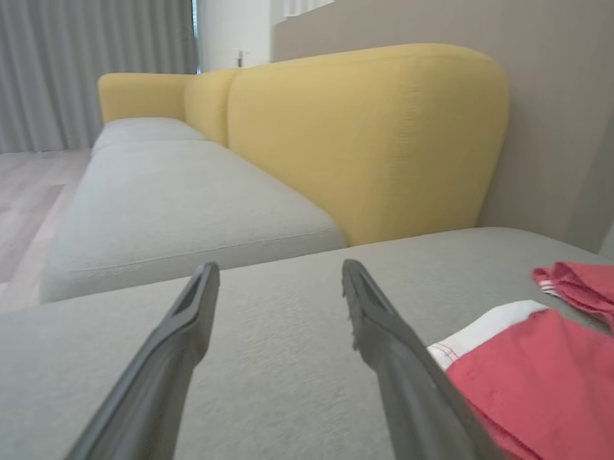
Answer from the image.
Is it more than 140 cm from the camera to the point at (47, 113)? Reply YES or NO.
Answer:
YES
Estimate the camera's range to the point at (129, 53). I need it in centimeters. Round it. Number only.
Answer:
293
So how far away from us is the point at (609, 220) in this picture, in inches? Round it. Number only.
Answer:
30
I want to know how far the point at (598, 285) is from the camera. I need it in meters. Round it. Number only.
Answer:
0.34
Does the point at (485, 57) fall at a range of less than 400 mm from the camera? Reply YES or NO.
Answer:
NO
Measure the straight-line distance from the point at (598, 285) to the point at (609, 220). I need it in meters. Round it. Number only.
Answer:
0.56
